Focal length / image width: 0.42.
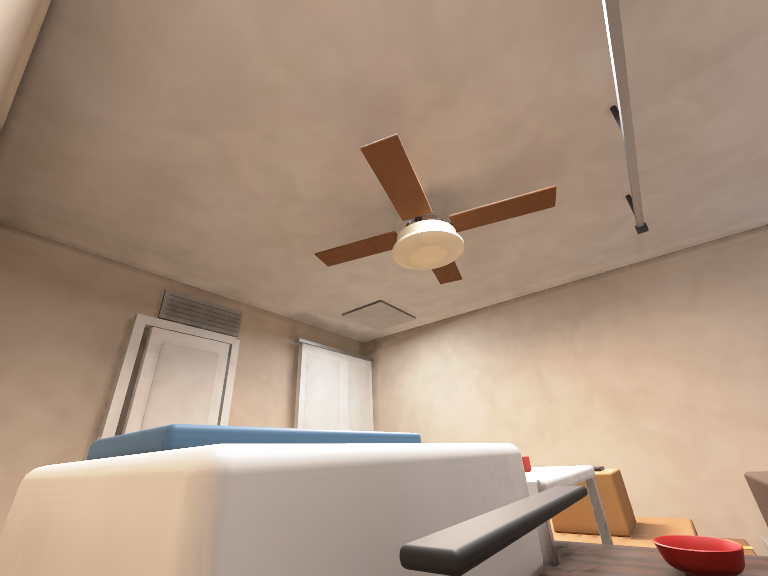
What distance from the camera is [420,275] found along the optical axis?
3679 millimetres

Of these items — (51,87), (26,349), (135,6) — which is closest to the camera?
(135,6)

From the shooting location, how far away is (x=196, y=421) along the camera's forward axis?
3100 millimetres

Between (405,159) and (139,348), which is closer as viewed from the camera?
(405,159)

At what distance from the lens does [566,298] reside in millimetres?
3975

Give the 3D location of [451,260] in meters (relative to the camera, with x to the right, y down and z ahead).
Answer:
(0.502, -0.204, 2.543)

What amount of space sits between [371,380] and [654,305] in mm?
3656

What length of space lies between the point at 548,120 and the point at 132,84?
2.26 m

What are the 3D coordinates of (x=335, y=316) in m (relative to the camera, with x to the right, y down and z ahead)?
(-0.652, 0.383, 4.596)

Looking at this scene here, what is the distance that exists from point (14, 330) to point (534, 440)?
4.67 meters

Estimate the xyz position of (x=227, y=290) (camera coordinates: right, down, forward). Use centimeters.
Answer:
(-172.2, 2.8, 376.4)

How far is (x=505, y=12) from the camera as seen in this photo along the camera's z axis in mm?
1519

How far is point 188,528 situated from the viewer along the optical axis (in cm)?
17.8

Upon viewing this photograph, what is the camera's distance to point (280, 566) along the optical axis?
20.1 centimetres

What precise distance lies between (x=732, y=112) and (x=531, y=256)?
5.528 ft

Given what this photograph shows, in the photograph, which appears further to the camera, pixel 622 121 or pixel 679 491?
pixel 679 491

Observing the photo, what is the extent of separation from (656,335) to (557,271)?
3.549ft

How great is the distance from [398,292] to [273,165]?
218.2 cm

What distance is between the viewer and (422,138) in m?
2.10

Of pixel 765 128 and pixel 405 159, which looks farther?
pixel 765 128

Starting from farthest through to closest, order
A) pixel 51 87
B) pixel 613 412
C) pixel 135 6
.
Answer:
pixel 613 412, pixel 51 87, pixel 135 6

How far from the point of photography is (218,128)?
6.445 ft

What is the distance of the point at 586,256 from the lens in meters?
3.49
